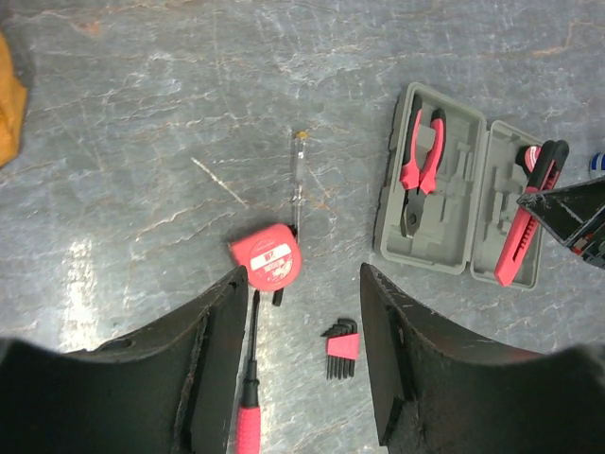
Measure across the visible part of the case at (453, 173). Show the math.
Physical span: about 20.3 cm
Edges: (423, 267), (474, 109)
Apparent span = sqrt((474 - 423)^2 + (267 - 109)^2) = 166 px
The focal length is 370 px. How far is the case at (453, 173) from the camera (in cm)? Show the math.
Depth = focal length * physical span / apparent span = 370 * 20.3 / 166 = 45.2 cm
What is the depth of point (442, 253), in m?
0.442
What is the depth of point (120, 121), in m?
0.319
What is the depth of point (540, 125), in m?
0.529
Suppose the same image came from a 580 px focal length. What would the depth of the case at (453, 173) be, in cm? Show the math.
Depth = focal length * physical span / apparent span = 580 * 20.3 / 166 = 70.9 cm
